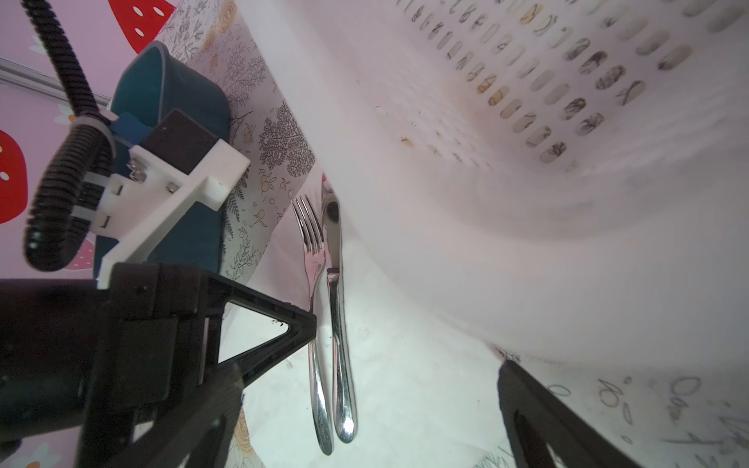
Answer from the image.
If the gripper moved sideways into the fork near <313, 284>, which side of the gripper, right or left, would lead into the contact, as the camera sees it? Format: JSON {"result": "left"}
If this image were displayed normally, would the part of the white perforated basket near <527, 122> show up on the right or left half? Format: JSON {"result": "right"}
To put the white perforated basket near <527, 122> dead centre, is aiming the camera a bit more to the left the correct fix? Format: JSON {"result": "no"}
